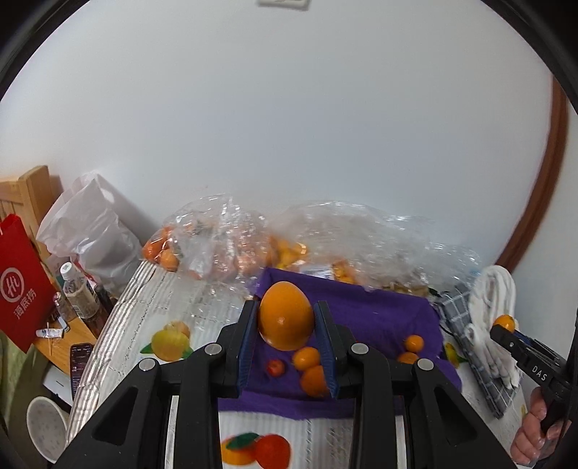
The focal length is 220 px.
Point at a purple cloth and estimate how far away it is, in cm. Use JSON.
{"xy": [383, 318], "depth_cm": 35.4}
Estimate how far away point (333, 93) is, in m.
0.295
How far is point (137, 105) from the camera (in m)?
0.299
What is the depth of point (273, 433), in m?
0.192
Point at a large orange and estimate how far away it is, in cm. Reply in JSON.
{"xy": [286, 324], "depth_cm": 10.3}
